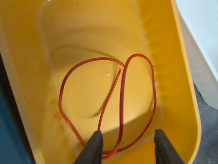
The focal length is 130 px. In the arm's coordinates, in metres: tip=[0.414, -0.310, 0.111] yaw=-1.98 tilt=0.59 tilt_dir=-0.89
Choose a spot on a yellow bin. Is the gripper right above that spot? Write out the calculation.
Yellow bin: pixel (20, 31)
Where the gripper would land: (105, 108)
Offset right in the image: about -0.088 m
Offset up in the image: about 0.082 m
Image right, in the arm's axes = (cos(yaw), sin(yaw)) = (cos(-1.98), sin(-1.98)) = (-0.398, -0.917)
Image up, in the arm's axes = (-sin(yaw), cos(yaw)) = (0.917, -0.398)
Move = offset right * image right + offset up * image up = -0.088 * (-0.398, -0.917) + 0.082 * (0.917, -0.398) = (0.110, 0.048) m
Target = tip + move = (0.414, -0.310) + (0.110, 0.048) = (0.524, -0.262) m
Distance to move = sqrt(0.110^2 + 0.048^2) = 0.120 m
Lined up (within 0.02 m)? 0.120 >= 0.02, so no
